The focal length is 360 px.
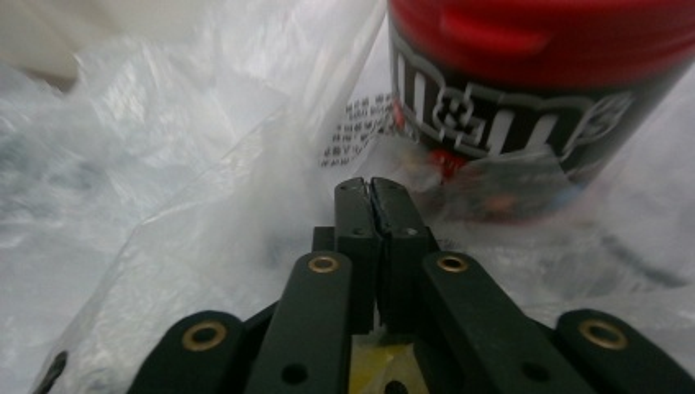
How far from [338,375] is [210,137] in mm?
136

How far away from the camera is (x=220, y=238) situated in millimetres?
116

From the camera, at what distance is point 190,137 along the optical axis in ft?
0.53

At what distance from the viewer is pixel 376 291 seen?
0.09m

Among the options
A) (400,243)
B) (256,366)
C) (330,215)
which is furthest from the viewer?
(330,215)

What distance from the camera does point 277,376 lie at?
47mm

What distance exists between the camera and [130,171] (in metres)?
0.16

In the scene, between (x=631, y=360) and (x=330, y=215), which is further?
(x=330, y=215)

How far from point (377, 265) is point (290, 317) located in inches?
1.22

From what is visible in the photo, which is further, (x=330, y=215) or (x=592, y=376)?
(x=330, y=215)

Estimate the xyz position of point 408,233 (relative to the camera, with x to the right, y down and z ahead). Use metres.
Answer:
(0.014, 0.008, 0.080)

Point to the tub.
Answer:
(526,74)

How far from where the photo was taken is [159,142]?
0.16 meters

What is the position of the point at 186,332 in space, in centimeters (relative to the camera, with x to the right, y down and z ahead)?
(-2.5, 2.1, 5.6)

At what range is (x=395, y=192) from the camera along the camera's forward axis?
0.321 feet

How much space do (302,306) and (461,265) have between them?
0.108 ft

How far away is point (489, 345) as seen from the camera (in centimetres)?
5.2
